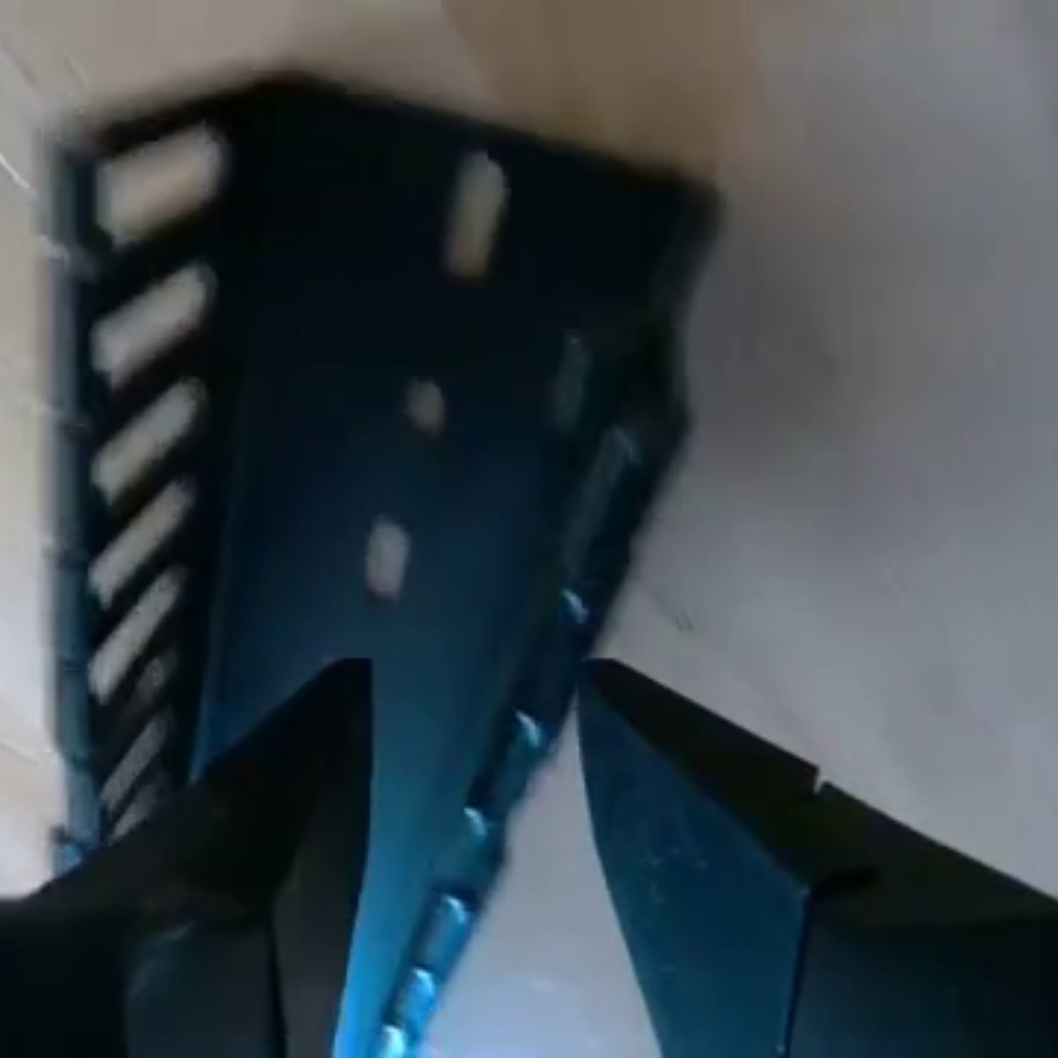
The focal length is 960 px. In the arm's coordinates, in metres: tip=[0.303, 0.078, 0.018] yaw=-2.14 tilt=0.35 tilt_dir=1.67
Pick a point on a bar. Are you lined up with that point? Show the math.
Bar: at (527, 692)
Going straight down, the gripper lands at: (524, 591)
Offset right in the picture: about 0.002 m
Offset up in the picture: about -0.016 m
Picture right, in the arm's axes = (cos(yaw), sin(yaw)) = (cos(-2.14), sin(-2.14)) = (-0.539, -0.842)
Picture up, in the arm's axes = (-sin(yaw), cos(yaw)) = (0.842, -0.539)
Move = offset right * picture right + offset up * picture up = 0.002 * (-0.539, -0.842) + (-0.016) * (0.842, -0.539) = (-0.015, 0.007) m
Goal = tip + move = (0.303, 0.078) + (-0.015, 0.007) = (0.288, 0.085) m
Distance to move = sqrt((-0.015)^2 + 0.007^2) = 0.017 m
Lined up (within 0.02 m)? 0.017 < 0.02, so yes
